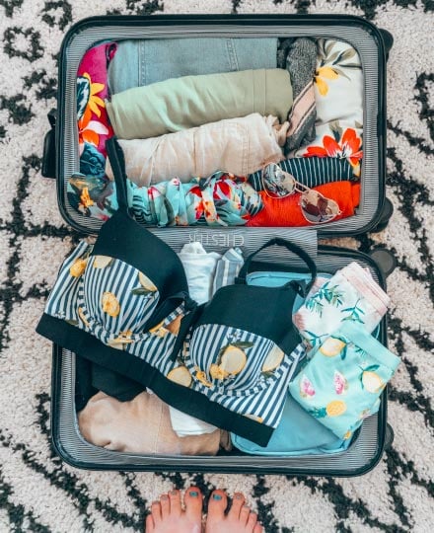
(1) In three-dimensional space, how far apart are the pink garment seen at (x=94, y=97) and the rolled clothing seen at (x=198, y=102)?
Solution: ~16cm
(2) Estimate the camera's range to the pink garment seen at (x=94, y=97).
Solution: 130cm.
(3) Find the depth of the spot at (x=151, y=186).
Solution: That's 129cm.
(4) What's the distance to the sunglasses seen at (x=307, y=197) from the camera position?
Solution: 129cm from the camera.
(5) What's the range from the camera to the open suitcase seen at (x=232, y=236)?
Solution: Maybe 129cm.
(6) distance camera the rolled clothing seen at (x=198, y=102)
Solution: The rolled clothing seen at (x=198, y=102) sits about 129cm away.
